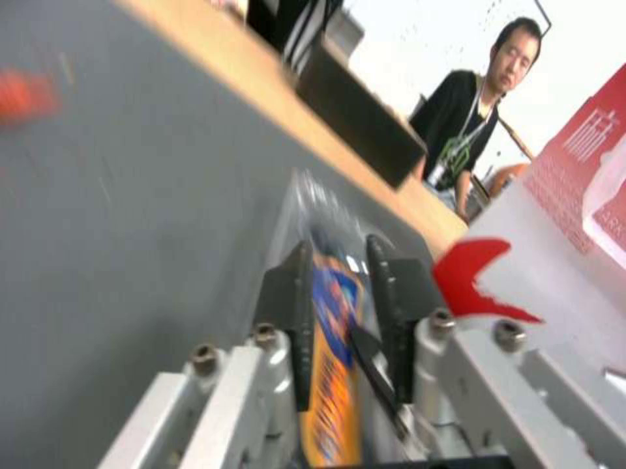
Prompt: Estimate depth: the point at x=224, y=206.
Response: ~24.1cm

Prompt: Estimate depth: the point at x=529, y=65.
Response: ~152.7cm

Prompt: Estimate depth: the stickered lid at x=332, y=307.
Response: ~21.7cm

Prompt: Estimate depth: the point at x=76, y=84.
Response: ~21.4cm

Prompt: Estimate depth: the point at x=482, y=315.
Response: ~35.0cm

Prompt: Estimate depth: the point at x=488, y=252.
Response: ~36.8cm

